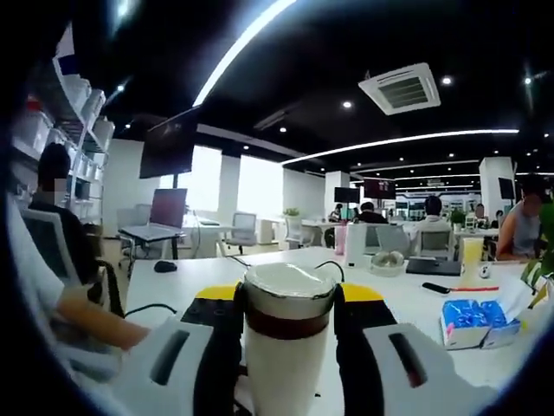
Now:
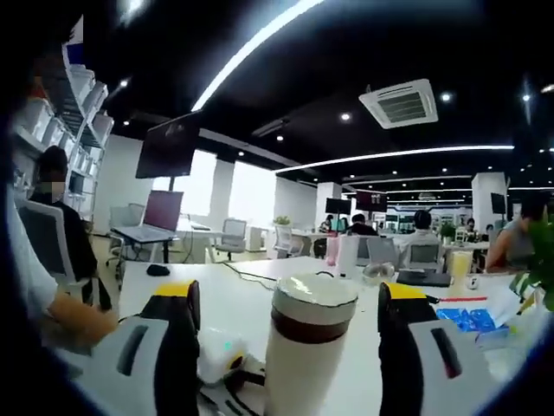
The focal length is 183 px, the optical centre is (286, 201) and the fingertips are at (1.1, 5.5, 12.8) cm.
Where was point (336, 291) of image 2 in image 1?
[311, 284]
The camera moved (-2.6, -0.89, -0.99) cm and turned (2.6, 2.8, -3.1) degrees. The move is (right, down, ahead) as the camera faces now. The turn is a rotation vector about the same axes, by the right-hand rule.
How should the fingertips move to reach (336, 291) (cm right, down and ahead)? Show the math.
In image 1: (311, 284)
Lens distortion: too large to triangulate
Depth ≈ 10.8 cm
Right of the camera ≈ 3.3 cm
Down from the camera ≈ 6.0 cm
Offset = (right, down, depth) − fingertips = (3.3, 6.0, 10.8) − (1.1, 5.5, 12.8) = (2.2, 0.5, -2.0) cm
Between the fingers? maybe
